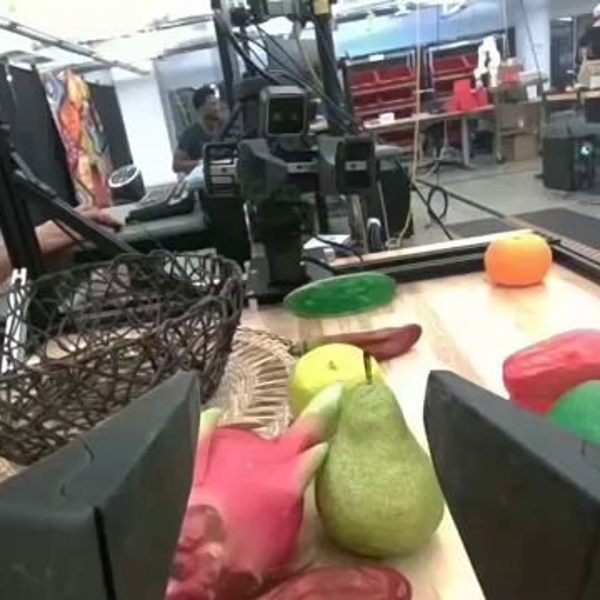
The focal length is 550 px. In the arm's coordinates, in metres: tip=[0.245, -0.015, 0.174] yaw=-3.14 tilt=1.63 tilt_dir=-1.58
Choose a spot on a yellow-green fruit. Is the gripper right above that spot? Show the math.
Yellow-green fruit: pixel (332, 364)
Going straight down, the gripper lands: below the picture
Gap right in the picture ≈ 0.020 m
Gap up in the picture ≈ 0.290 m
Picture right, in the arm's axes = (cos(yaw), sin(yaw)) = (cos(-3.14), sin(-3.14)) = (-1.000, -0.002)
Picture up, in the arm's axes = (-sin(yaw), cos(yaw)) = (0.002, -1.000)
Move = gap right × picture right + gap up × picture up = 0.020 × (-1.000, -0.002) + 0.290 × (0.002, -1.000) = (-0.019, -0.290) m
Goal = tip + move = (0.245, -0.015) + (-0.019, -0.290) = (0.226, -0.305) m
Length of the move = √((-0.019)² + (-0.290)²) = 0.291 m
Lined up (within 0.02 m)? 0.291 ≥ 0.02, so no
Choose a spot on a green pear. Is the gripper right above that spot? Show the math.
Green pear: pixel (380, 502)
Going straight down, the gripper lands: below the picture
Gap right in the picture ≈ 0.028 m
Gap up in the picture ≈ 0.150 m
Picture right, in the arm's axes = (cos(yaw), sin(yaw)) = (cos(-3.14), sin(-3.14)) = (-1.000, -0.002)
Picture up, in the arm's axes = (-sin(yaw), cos(yaw)) = (0.002, -1.000)
Move = gap right × picture right + gap up × picture up = 0.028 × (-1.000, -0.002) + 0.150 × (0.002, -1.000) = (-0.028, -0.150) m
Goal = tip + move = (0.245, -0.015) + (-0.028, -0.150) = (0.217, -0.165) m
Length of the move = √((-0.028)² + (-0.150)²) = 0.153 m
Lined up (within 0.02 m)? 0.153 ≥ 0.02, so no
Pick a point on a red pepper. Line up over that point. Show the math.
Red pepper: pixel (574, 359)
Going straight down, the gripper lands: below the picture
Gap right in the picture ≈ 0.186 m
Gap up in the picture ≈ 0.257 m
Picture right, in the arm's axes = (cos(yaw), sin(yaw)) = (cos(-3.14), sin(-3.14)) = (-1.000, -0.002)
Picture up, in the arm's axes = (-sin(yaw), cos(yaw)) = (0.002, -1.000)
Move = gap right × picture right + gap up × picture up = 0.186 × (-1.000, -0.002) + 0.257 × (0.002, -1.000) = (-0.185, -0.257) m
Goal = tip + move = (0.245, -0.015) + (-0.185, -0.257) = (0.060, -0.272) m
Length of the move = √((-0.185)² + (-0.257)²) = 0.317 m
Lined up already (within 0.02 m)? 0.317 ≥ 0.02, so no
